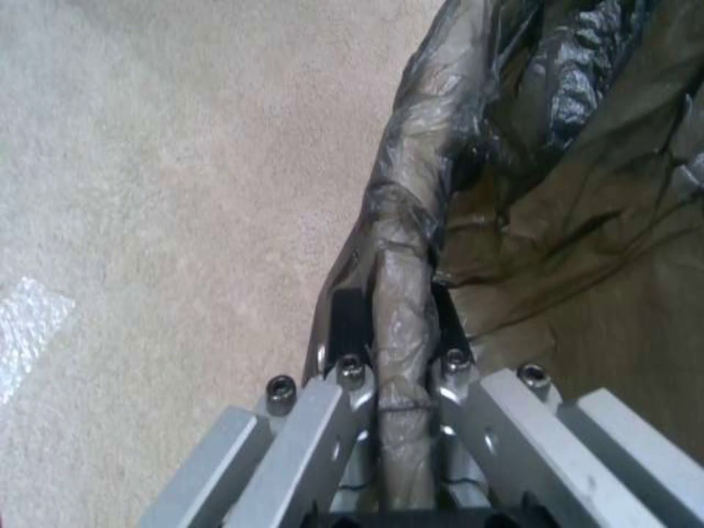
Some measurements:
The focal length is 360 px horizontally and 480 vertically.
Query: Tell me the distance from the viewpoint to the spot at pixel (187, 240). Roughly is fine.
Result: From where the picture was taken, the spot at pixel (187, 240) is about 35cm away.
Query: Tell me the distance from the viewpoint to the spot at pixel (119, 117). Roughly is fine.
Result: From where the picture was taken, the spot at pixel (119, 117) is about 37cm away.
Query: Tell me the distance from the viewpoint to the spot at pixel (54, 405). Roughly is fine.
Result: From where the picture was taken, the spot at pixel (54, 405) is about 29cm away.
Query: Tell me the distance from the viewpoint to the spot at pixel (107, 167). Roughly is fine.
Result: From where the picture was taken, the spot at pixel (107, 167) is about 35cm away.
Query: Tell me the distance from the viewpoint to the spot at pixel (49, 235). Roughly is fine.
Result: From where the picture was taken, the spot at pixel (49, 235) is about 32cm away.
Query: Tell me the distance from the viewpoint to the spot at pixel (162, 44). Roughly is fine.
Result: From where the picture was taken, the spot at pixel (162, 44) is about 40cm away.
